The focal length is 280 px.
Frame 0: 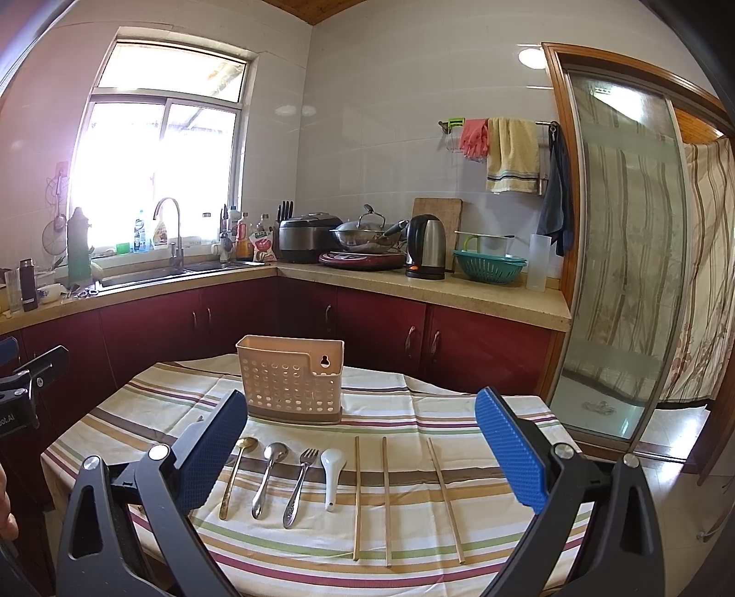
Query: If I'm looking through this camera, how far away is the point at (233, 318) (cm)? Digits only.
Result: 108.0
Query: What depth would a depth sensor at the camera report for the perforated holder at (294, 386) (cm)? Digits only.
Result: 46.7
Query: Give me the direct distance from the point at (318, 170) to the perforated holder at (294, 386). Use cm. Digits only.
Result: 167.6
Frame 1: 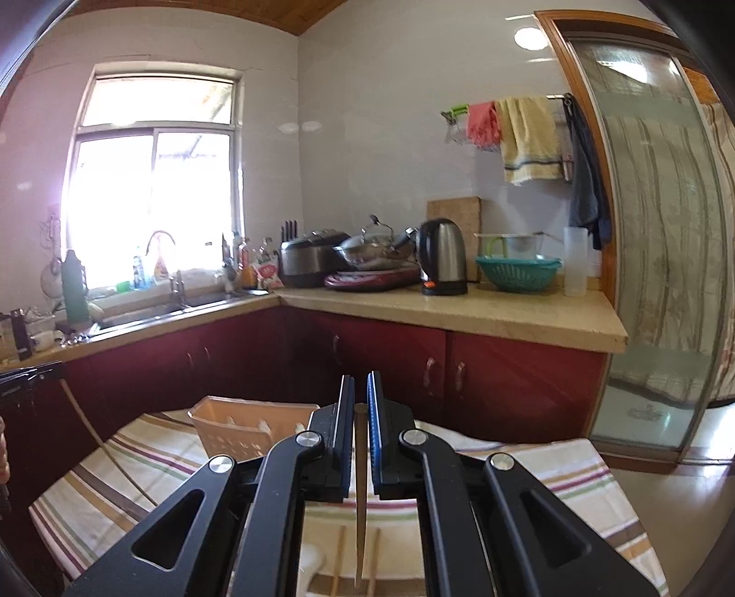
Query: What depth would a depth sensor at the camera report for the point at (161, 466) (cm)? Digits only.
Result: 37.9
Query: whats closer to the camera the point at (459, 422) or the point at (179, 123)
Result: point at (459, 422)
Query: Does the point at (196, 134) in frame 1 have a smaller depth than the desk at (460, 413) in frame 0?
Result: no
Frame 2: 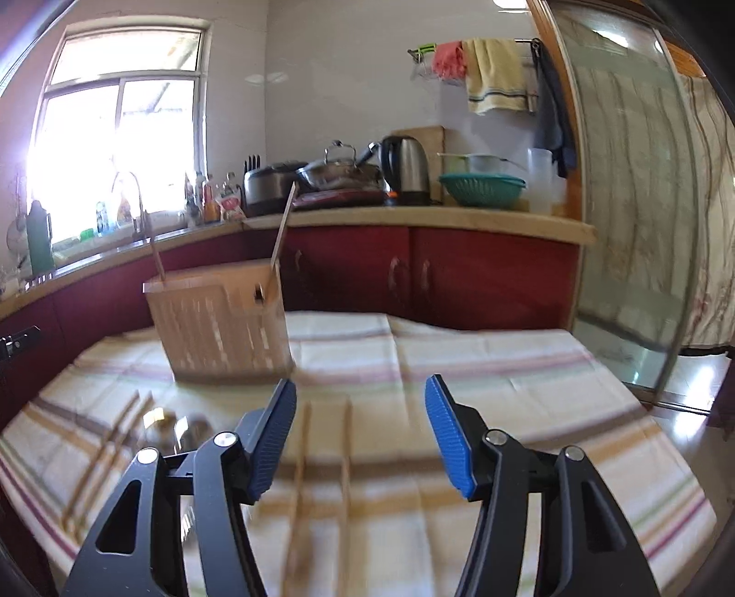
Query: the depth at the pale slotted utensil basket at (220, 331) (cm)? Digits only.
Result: 30.6
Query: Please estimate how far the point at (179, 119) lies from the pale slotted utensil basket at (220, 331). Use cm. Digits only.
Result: 175.2
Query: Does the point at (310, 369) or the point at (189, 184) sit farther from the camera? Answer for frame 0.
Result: point at (189, 184)
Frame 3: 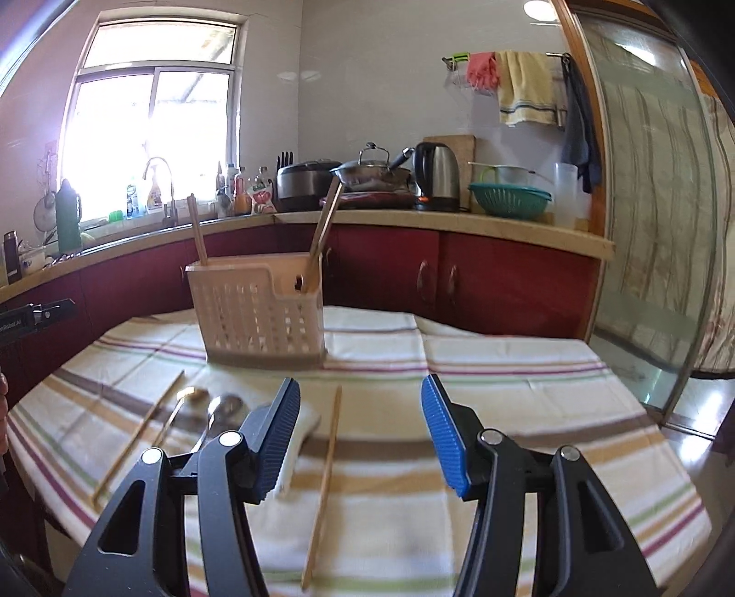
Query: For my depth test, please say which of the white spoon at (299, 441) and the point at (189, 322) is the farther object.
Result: point at (189, 322)
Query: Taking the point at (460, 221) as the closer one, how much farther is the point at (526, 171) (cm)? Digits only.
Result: 15.7
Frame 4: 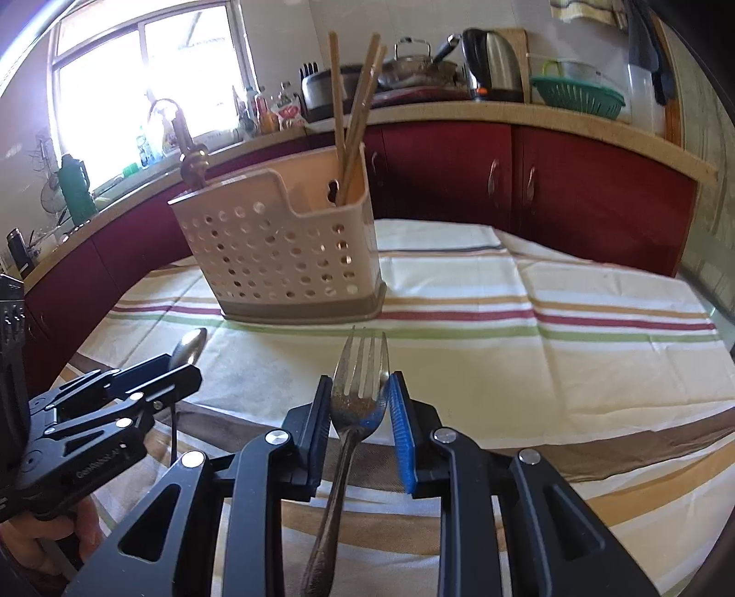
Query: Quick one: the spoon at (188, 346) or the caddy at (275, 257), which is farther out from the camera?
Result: caddy
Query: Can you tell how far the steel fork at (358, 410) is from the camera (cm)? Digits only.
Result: 11.1
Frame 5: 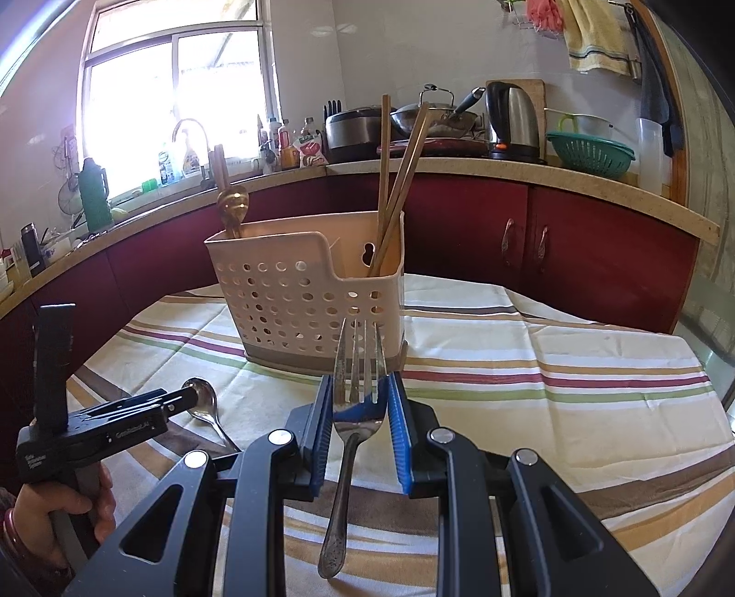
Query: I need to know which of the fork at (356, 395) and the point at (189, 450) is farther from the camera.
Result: point at (189, 450)
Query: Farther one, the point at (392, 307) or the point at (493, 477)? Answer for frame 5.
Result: point at (392, 307)
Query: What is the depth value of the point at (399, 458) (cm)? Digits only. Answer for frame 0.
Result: 40.9
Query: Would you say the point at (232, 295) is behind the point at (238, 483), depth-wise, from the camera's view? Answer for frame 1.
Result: yes
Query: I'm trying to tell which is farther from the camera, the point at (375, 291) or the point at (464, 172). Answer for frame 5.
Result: point at (464, 172)
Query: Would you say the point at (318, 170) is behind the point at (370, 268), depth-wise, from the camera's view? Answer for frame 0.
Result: yes
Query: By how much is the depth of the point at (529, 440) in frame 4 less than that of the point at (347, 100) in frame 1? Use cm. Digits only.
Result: 120.4
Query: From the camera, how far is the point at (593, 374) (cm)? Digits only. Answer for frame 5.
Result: 21.9
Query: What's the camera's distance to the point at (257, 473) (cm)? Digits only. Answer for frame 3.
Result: 6.6
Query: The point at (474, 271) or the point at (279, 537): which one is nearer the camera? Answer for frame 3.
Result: point at (279, 537)
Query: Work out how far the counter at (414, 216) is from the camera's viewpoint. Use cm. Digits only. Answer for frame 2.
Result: 60.4
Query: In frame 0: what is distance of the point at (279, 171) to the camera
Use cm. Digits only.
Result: 173.8
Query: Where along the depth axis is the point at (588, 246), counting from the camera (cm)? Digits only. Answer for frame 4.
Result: 40.4
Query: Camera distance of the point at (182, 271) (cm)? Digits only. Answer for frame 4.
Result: 44.5
